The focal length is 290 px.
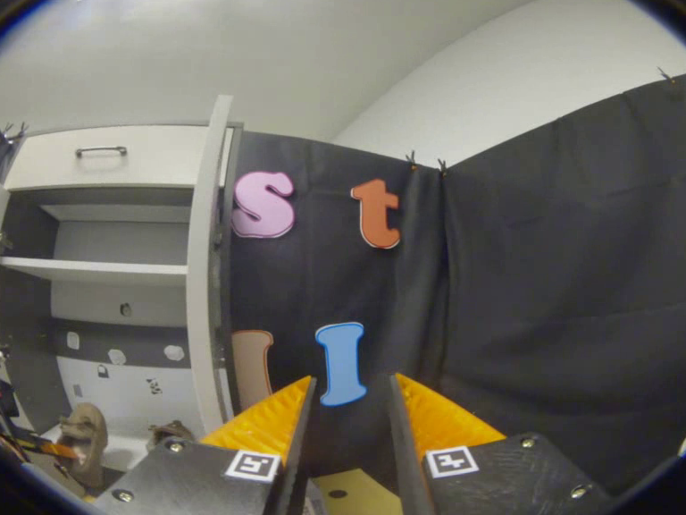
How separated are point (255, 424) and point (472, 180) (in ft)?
3.742

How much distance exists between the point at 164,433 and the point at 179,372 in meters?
0.189

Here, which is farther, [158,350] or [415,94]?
[415,94]

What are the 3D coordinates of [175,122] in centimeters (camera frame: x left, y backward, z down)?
(34.4, -45.4, -31.0)

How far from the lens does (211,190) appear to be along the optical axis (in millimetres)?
192

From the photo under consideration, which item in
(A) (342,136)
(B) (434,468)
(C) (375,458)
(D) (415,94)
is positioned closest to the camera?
(B) (434,468)

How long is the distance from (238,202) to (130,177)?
1.305ft

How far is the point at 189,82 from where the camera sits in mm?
1807

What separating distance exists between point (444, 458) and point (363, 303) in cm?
80.3

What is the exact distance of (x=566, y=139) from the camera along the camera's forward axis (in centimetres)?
66.2

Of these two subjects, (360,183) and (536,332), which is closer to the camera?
(536,332)

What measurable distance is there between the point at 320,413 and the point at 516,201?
0.985 meters

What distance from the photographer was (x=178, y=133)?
0.450 metres

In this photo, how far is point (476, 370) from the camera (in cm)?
79.4

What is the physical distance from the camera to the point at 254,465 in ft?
0.208

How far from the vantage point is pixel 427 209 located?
1059 mm

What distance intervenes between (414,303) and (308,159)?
66.3cm

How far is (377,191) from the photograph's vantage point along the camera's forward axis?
100.0 centimetres

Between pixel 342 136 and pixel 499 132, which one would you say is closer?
pixel 499 132

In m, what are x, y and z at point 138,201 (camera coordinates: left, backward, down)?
(0.412, -0.464, -0.127)

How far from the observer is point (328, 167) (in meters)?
0.964

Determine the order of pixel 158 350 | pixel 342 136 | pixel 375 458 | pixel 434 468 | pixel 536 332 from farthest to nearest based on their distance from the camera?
pixel 342 136 > pixel 375 458 > pixel 536 332 > pixel 158 350 > pixel 434 468

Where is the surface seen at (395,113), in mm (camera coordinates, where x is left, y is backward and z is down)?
(-453, -2214, -1433)
